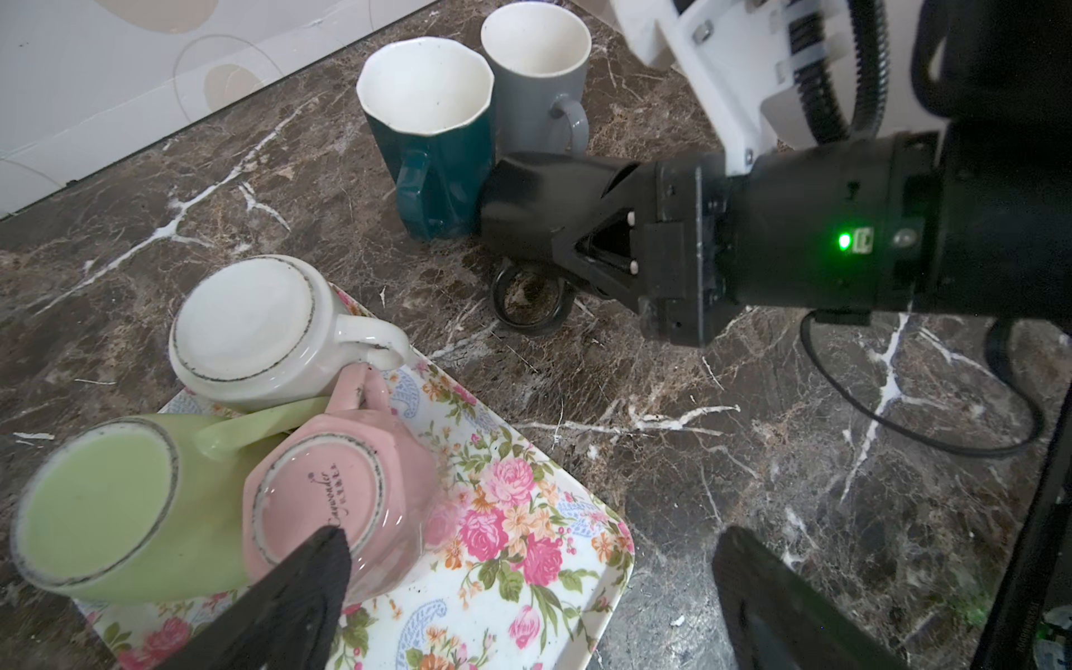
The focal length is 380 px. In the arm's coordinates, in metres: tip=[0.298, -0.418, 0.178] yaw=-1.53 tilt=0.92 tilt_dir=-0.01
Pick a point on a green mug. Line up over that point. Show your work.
Green mug: at (128, 520)
Where the gripper would land: (518, 535)
Error right in the image ≈ -0.151 m
Error up in the image ≈ 0.008 m
Image right, in the arm's axes = (cos(yaw), sin(yaw)) = (cos(-1.53), sin(-1.53)) = (0.041, -0.999)
Image up, in the arm's axes = (-sin(yaw), cos(yaw)) = (0.999, 0.041)
Move = error right · image right + error up · image up = -0.151 · (0.041, -0.999) + 0.008 · (0.999, 0.041) = (0.002, 0.151) m
Goal = tip + move = (0.298, -0.418) + (0.002, 0.151) = (0.300, -0.267) m
Distance to move = √(0.002² + 0.151²) = 0.151 m
Lined up to begin with (within 0.02 m)? 0.151 ≥ 0.02, so no
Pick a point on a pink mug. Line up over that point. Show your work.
Pink mug: at (348, 475)
Where the gripper would land: (518, 535)
Error right in the image ≈ -0.069 m
Error up in the image ≈ 0.022 m
Image right, in the arm's axes = (cos(yaw), sin(yaw)) = (cos(-1.53), sin(-1.53)) = (0.041, -0.999)
Image up, in the arm's axes = (-sin(yaw), cos(yaw)) = (0.999, 0.041)
Move = error right · image right + error up · image up = -0.069 · (0.041, -0.999) + 0.022 · (0.999, 0.041) = (0.019, 0.070) m
Goal = tip + move = (0.298, -0.418) + (0.019, 0.070) = (0.317, -0.348) m
Distance to move = √(0.019² + 0.070²) = 0.073 m
Lined up to begin with (within 0.02 m)? 0.073 ≥ 0.02, so no
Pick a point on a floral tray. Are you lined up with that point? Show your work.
Floral tray: at (508, 596)
Where the gripper would land: (518, 535)
Error right in the image ≈ -0.006 m
Error up in the image ≈ -0.030 m
Image right, in the arm's axes = (cos(yaw), sin(yaw)) = (cos(-1.53), sin(-1.53)) = (0.041, -0.999)
Image up, in the arm's axes = (-sin(yaw), cos(yaw)) = (0.999, 0.041)
Move = error right · image right + error up · image up = -0.006 · (0.041, -0.999) + (-0.030) · (0.999, 0.041) = (-0.030, 0.005) m
Goal = tip + move = (0.298, -0.418) + (-0.030, 0.005) = (0.268, -0.413) m
Distance to move = √((-0.030)² + 0.005²) = 0.030 m
Lined up (within 0.02 m)? 0.030 ≥ 0.02, so no
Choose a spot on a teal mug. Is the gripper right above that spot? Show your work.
Teal mug: at (426, 82)
Where the gripper would land: (518, 535)
Error right in the image ≈ -0.066 m
Error up in the image ≈ 0.254 m
Image right, in the arm's axes = (cos(yaw), sin(yaw)) = (cos(-1.53), sin(-1.53)) = (0.041, -0.999)
Image up, in the arm's axes = (-sin(yaw), cos(yaw)) = (0.999, 0.041)
Move = error right · image right + error up · image up = -0.066 · (0.041, -0.999) + 0.254 · (0.999, 0.041) = (0.251, 0.076) m
Goal = tip + move = (0.298, -0.418) + (0.251, 0.076) = (0.549, -0.342) m
Distance to move = √(0.251² + 0.076²) = 0.262 m
Lined up (within 0.02 m)? 0.262 ≥ 0.02, so no
